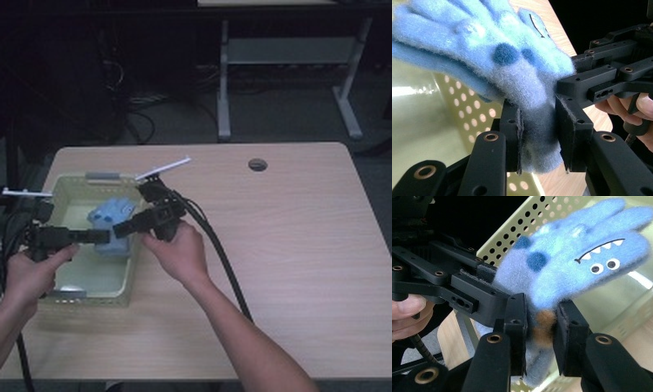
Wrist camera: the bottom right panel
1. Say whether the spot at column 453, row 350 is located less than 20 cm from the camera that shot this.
No
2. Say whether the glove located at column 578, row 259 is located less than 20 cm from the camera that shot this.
Yes
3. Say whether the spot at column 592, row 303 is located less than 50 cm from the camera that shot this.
Yes
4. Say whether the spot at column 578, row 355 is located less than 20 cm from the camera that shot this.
Yes
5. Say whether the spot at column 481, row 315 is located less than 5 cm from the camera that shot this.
No
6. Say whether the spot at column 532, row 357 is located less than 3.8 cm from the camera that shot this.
No
